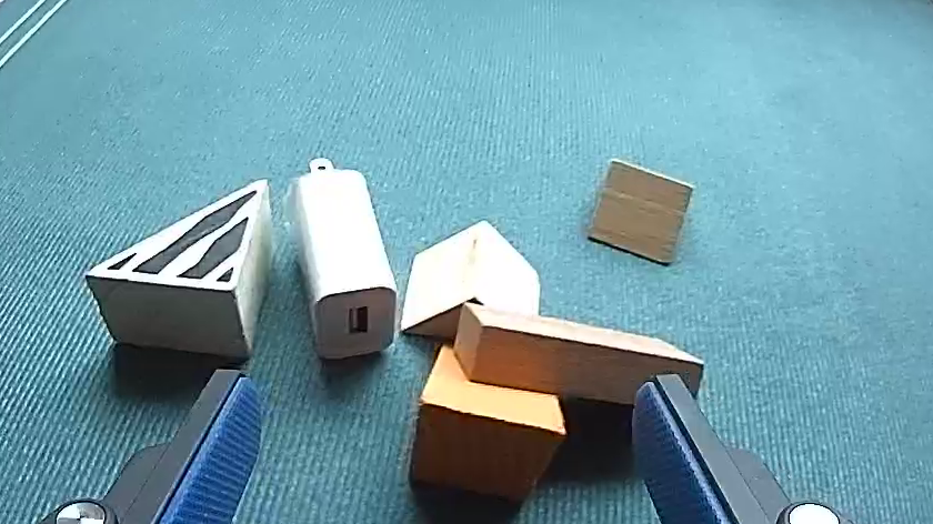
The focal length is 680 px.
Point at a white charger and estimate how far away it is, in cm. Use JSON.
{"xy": [342, 265], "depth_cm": 16.7}
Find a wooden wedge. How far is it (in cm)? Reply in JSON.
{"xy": [642, 210], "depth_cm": 22.0}
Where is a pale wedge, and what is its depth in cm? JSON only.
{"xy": [470, 276], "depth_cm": 18.3}
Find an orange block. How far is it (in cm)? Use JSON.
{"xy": [487, 437], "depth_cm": 13.4}
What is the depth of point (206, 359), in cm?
17.5
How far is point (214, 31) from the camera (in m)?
0.300
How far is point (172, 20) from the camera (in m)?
0.305
